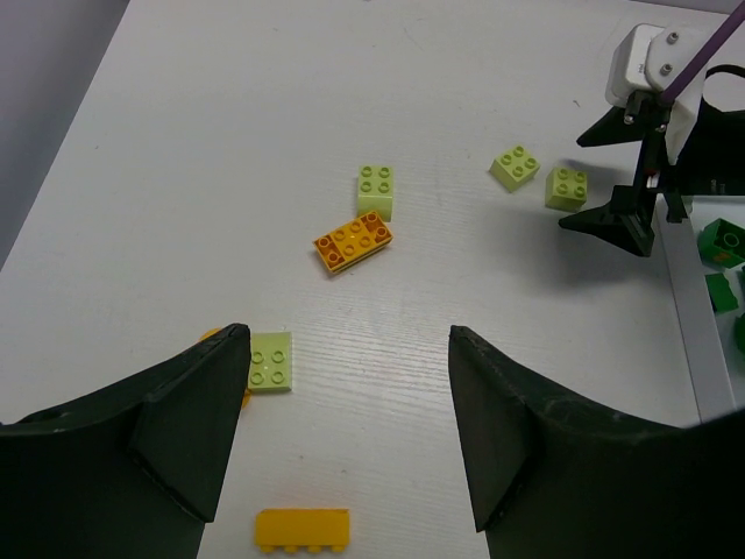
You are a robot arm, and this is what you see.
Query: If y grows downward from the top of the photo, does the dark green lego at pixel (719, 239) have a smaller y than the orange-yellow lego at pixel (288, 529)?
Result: Yes.
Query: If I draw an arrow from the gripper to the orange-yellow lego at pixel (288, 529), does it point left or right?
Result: Left.
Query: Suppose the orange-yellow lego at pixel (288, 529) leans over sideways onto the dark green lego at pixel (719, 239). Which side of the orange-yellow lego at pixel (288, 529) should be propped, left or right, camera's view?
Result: Right.
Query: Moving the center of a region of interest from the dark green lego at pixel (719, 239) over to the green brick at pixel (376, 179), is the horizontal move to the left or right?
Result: Left.
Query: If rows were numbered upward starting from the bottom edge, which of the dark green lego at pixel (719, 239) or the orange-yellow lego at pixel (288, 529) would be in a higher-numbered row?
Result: The dark green lego.
